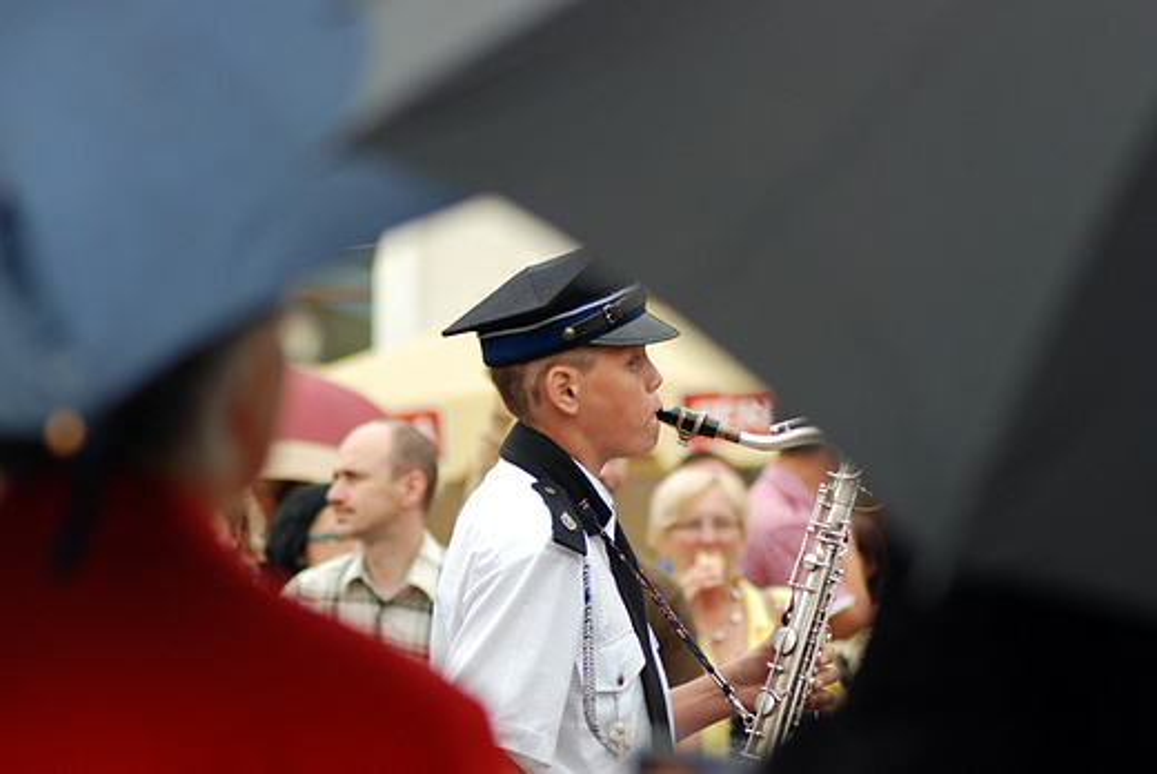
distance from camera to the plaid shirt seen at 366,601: 13.8 feet.
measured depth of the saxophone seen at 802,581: 11.0 feet.
